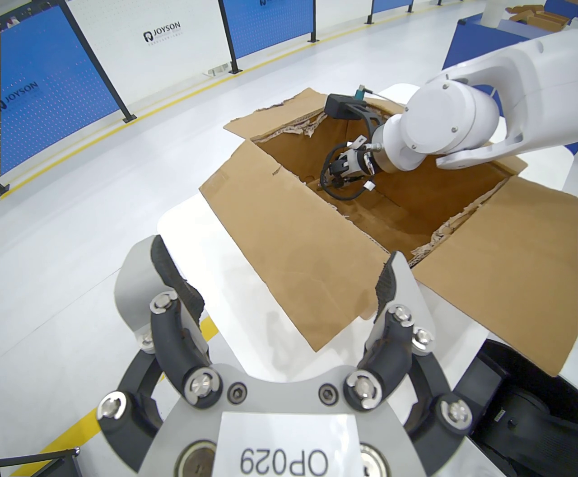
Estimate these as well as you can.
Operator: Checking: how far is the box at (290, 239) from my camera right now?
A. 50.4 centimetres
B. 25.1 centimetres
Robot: B.
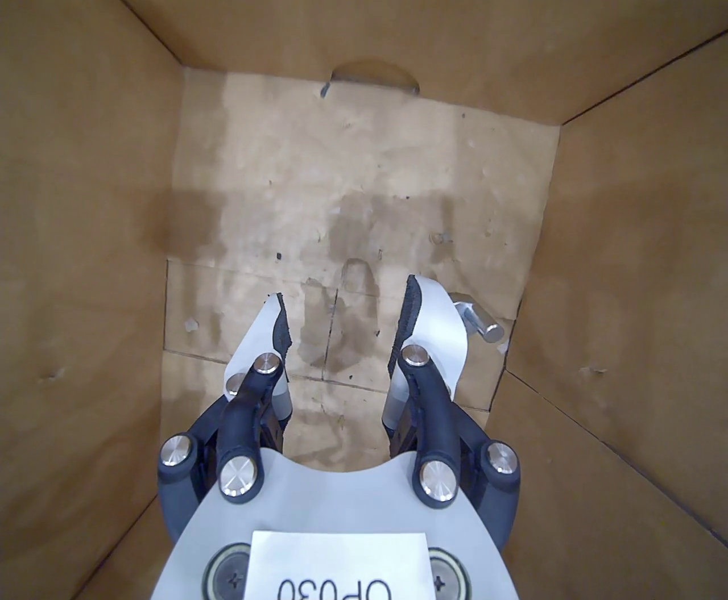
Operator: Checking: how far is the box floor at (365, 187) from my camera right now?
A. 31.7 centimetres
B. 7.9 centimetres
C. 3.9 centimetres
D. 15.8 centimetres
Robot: D.
